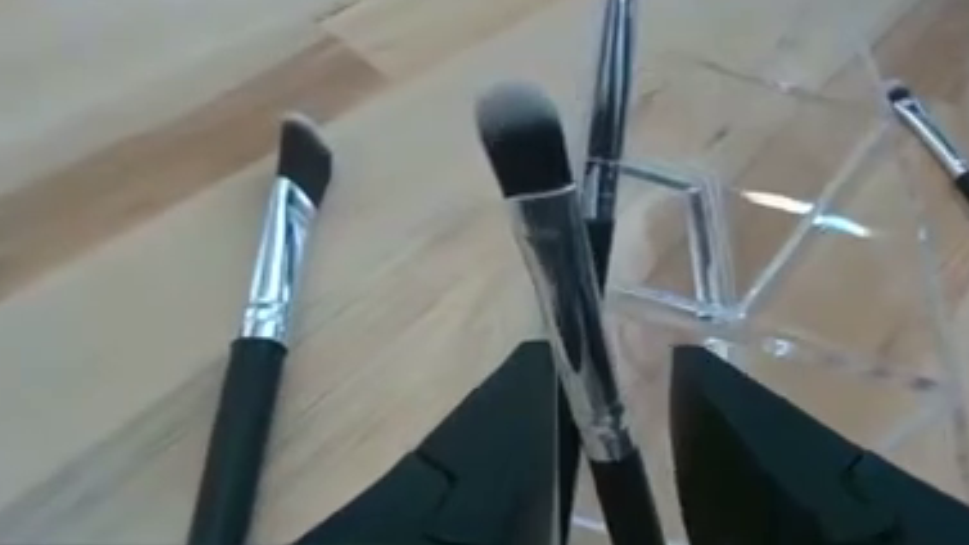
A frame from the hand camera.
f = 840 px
For the next grasp on the silver ferrule @ <266, 314>, shift left or shift right?
=> Left.
Guess how far the silver ferrule @ <266, 314> is from the lens.
=> ~19.9 centimeters.
